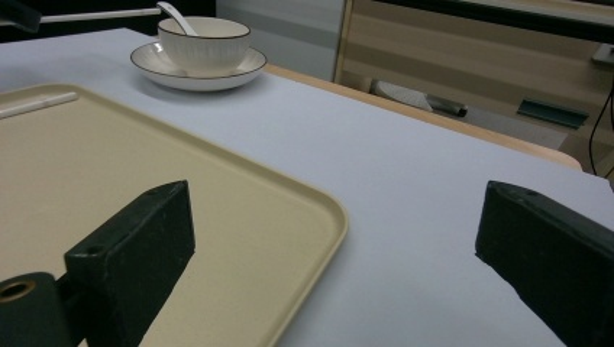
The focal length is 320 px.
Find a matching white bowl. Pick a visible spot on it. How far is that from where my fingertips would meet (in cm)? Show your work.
Where the fingertips would meet: pixel (331, 191), depth: about 11.2 cm
Matching white bowl: pixel (207, 54), depth: about 37.6 cm
Forward = object depth - fingertip depth = 37.6 - 11.2 = 26.4 cm
Right of the fingertips: about -12.7 cm
Down from the fingertips: about -14.9 cm
Distance = sqrt(forward^2 + right^2 + down^2) = sqrt(26.4^2 + (-12.7)^2 + (-14.9)^2) = 32.9 cm
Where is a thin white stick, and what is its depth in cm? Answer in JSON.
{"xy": [49, 101], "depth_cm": 33.1}
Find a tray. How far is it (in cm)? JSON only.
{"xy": [89, 152], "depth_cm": 27.5}
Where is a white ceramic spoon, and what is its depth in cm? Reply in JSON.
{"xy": [181, 22], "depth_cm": 42.0}
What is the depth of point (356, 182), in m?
0.288
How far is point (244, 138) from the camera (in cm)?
32.9
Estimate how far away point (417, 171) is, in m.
0.314
